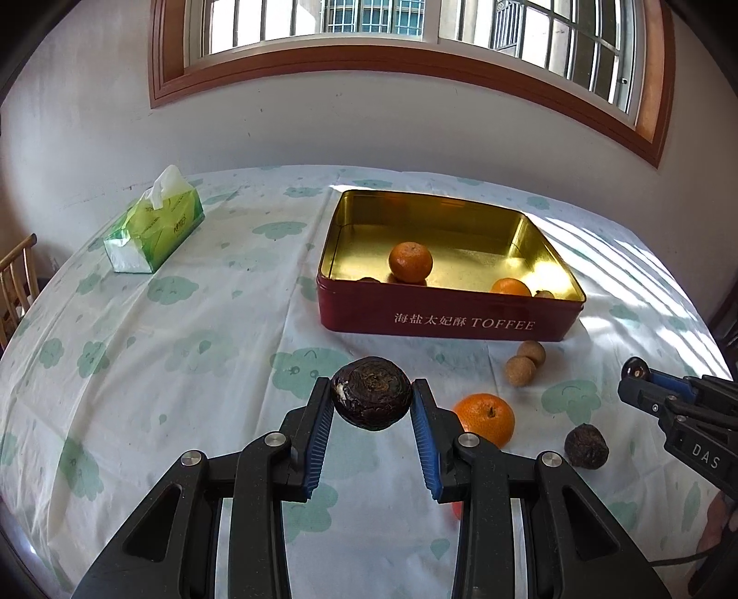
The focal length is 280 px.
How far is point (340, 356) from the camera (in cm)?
20.9
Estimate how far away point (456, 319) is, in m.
0.213
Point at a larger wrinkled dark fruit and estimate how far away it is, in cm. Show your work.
Position in the image: (371, 393)
Edge pixels: (337, 411), (406, 376)
Apparent span = √((406 - 337)² + (411 - 376)²) = 77 px
Actual span ≈ 3.1 cm
Depth = focal length · actual span / apparent span = 280 · 3.1 / 77 = 11.3 cm
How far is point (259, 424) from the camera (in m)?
0.167
